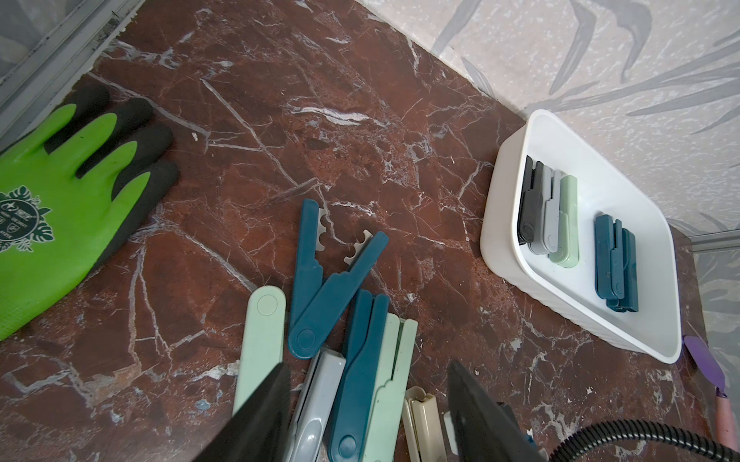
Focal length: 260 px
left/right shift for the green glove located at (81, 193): Left by 8.7 inches.
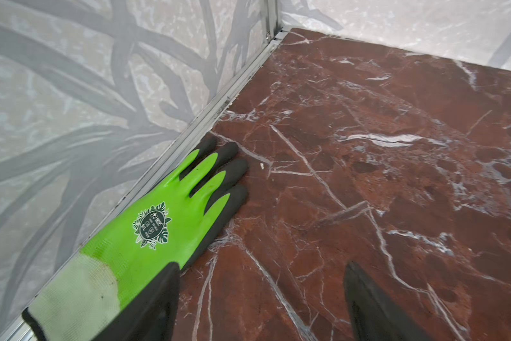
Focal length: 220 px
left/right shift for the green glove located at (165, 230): Left by 3.8 inches.
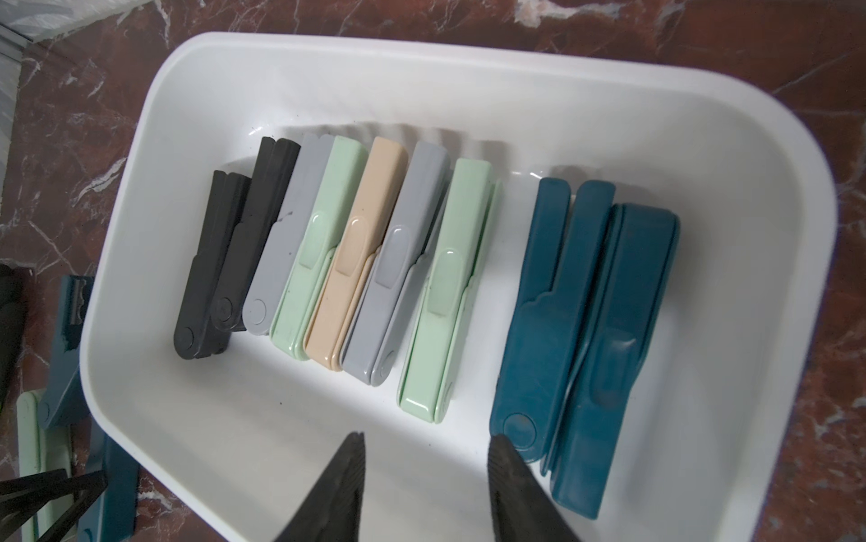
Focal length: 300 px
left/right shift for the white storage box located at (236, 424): Left by 5.3 inches.
